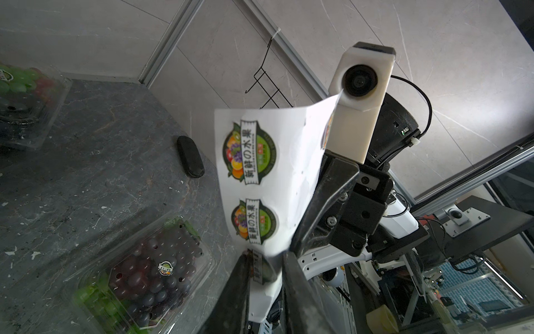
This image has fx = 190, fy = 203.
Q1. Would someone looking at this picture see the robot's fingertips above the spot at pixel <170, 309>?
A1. Yes.

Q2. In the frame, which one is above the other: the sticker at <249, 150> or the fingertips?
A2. The sticker at <249, 150>.

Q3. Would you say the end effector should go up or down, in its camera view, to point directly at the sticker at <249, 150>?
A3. Up.

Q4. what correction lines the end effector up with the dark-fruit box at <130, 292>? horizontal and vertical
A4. Left: 210 mm, down: 214 mm.

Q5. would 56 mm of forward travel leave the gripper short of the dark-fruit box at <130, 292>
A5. Yes.

